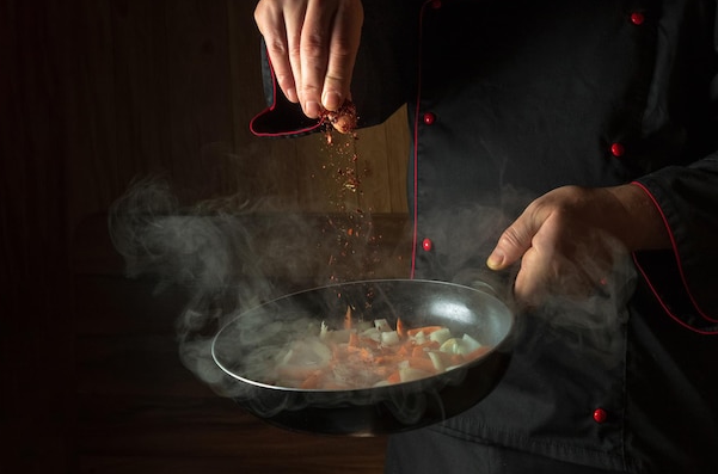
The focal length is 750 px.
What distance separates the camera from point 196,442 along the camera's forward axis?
177 centimetres

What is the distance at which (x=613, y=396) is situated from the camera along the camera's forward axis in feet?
3.24

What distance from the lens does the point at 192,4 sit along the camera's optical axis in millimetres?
1720

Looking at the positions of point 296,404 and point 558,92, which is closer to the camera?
point 296,404

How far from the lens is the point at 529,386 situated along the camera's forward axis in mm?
1033

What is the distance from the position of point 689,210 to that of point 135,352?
4.25ft

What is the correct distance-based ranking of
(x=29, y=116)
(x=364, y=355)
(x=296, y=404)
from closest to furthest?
(x=296, y=404), (x=364, y=355), (x=29, y=116)

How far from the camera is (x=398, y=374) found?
841mm

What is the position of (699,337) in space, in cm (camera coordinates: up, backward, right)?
(-13, -98, 45)

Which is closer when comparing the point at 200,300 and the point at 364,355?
the point at 364,355

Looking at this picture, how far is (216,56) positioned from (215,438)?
2.95 ft

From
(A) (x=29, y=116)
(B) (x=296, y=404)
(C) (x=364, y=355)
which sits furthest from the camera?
(A) (x=29, y=116)

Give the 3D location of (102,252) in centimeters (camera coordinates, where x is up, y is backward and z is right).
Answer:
(-4, -173, -60)

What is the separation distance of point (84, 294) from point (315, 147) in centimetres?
64

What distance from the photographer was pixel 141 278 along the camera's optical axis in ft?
5.64

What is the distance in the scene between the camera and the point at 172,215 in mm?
1736

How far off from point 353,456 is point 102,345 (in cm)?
65

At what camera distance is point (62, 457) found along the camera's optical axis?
5.98ft

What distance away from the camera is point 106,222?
174 centimetres

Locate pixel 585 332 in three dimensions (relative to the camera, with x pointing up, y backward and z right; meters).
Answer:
(-0.13, -1.00, 0.30)

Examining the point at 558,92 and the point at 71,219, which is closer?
the point at 558,92

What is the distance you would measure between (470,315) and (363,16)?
439mm

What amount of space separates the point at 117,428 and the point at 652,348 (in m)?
1.31
